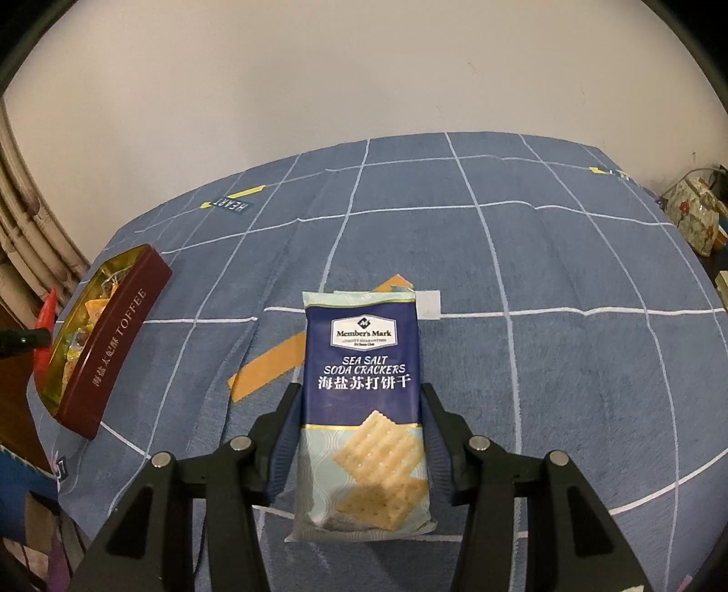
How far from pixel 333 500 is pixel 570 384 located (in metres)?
0.135

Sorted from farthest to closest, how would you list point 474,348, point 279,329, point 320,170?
point 320,170 > point 279,329 > point 474,348

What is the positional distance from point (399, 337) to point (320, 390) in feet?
0.138

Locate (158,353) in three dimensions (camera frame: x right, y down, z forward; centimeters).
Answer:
(-18.8, 3.6, 21.2)

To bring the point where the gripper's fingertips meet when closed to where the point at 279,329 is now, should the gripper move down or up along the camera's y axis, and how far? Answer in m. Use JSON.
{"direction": "up", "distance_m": 0.026}

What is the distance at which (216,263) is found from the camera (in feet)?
0.900

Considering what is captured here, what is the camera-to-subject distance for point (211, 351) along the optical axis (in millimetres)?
196

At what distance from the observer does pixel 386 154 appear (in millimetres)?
350

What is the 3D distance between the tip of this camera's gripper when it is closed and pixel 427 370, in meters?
0.043

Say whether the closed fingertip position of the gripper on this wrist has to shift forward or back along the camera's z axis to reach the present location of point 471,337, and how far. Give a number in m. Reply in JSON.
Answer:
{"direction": "forward", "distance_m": 0.026}

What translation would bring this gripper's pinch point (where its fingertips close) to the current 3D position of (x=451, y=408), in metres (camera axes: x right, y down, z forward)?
(0.047, 0.012, 0.003)

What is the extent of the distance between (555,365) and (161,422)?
27.1 cm

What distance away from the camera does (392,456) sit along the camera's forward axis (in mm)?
98

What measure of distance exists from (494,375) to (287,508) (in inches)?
5.18

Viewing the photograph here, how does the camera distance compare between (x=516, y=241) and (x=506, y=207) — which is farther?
(x=506, y=207)

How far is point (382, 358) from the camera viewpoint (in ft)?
0.394

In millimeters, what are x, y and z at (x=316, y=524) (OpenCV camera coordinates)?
(-16, 81, 85)

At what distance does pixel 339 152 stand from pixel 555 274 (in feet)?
1.209

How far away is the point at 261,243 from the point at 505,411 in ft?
0.858

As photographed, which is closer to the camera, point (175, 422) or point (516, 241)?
point (175, 422)

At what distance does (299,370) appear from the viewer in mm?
168

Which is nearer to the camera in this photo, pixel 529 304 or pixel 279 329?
pixel 529 304

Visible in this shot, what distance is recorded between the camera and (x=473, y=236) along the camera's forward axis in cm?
20.7

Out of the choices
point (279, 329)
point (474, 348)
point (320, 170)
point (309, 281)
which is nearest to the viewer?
point (474, 348)

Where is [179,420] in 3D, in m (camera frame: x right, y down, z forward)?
(-0.130, 0.077, 0.163)

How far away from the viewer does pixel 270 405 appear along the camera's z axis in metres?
0.157

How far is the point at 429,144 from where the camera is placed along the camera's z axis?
348 mm
